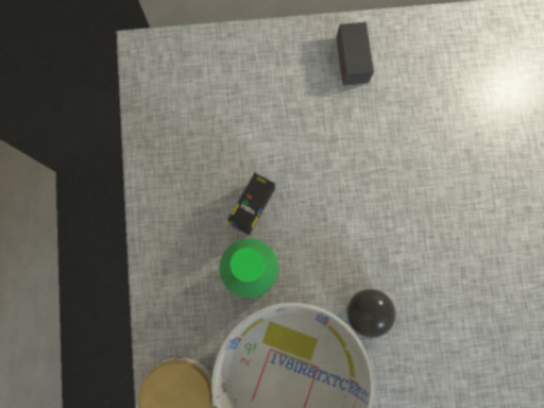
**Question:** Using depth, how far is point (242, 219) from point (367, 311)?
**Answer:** 17.6 centimeters

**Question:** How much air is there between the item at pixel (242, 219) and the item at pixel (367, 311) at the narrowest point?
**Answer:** 14.3 centimeters

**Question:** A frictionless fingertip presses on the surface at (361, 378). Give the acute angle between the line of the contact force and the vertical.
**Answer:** 82 deg

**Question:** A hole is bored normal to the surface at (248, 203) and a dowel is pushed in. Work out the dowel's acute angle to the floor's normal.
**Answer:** 0 deg

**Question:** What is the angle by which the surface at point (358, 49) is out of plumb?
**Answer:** 90 deg

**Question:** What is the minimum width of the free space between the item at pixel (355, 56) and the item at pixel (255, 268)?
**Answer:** 24.2 centimeters

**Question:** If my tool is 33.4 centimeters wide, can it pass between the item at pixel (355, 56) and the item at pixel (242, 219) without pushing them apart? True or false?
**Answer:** False

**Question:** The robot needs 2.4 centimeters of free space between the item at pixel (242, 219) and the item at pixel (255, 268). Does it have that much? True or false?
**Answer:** False

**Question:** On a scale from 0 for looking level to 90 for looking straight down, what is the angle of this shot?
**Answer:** 80 deg

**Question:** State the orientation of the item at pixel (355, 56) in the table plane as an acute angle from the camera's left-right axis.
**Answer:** 84 deg

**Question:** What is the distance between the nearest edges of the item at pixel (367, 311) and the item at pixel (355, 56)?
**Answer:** 26.5 centimeters

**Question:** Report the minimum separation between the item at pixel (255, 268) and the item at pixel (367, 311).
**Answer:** 9.0 centimeters

